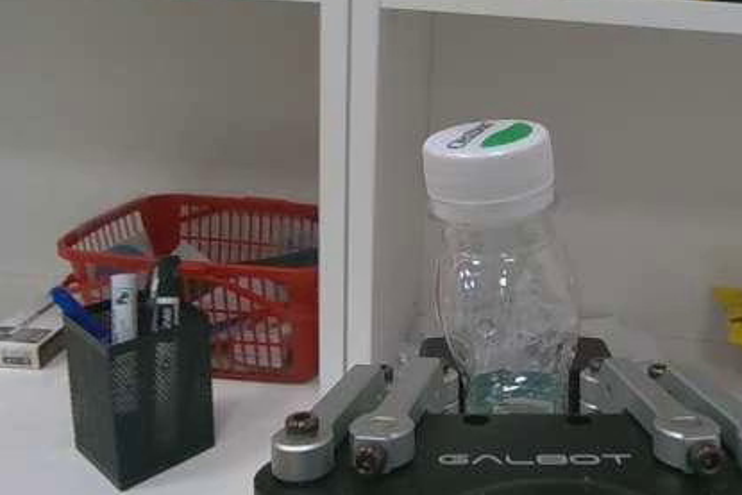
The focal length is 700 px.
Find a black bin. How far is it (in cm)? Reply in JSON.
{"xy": [140, 392], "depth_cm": 45.1}
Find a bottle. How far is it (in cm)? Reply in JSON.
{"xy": [506, 290], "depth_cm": 16.5}
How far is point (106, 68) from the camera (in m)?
0.690
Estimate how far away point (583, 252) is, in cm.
70.6
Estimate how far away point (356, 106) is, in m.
0.445
